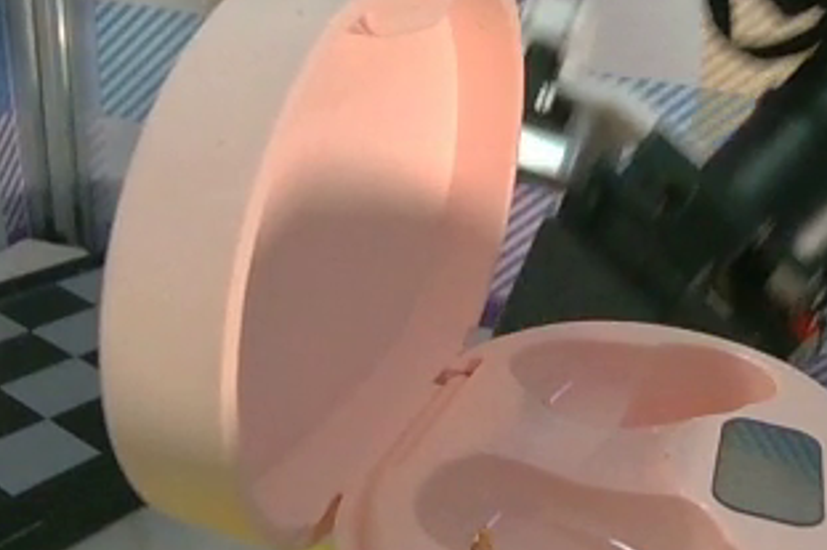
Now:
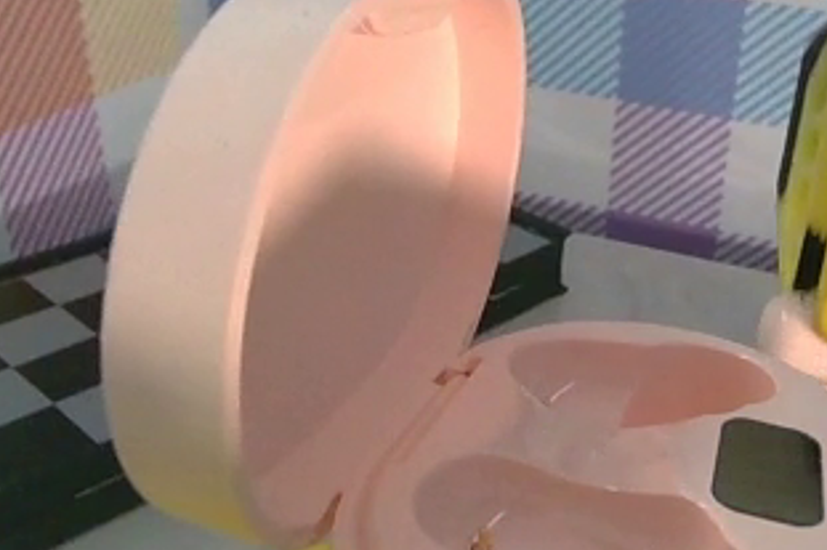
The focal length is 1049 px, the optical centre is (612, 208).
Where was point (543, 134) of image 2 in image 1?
hidden
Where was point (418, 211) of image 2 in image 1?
moved
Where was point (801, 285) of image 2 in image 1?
moved
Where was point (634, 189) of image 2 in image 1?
hidden
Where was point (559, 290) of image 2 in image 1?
hidden
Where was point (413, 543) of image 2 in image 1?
on the gripper
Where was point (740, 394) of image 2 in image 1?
on the gripper
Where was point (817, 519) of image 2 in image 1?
on the gripper
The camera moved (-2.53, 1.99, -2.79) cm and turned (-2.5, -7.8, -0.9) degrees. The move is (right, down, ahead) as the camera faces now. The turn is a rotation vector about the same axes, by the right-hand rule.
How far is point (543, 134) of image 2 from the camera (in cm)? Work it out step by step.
In image 1: hidden, so can't triangulate
Depth ≈ 81.4 cm
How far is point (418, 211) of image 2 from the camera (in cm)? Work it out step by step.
In image 1: it moved, so can't triangulate
Depth ≈ 9.9 cm
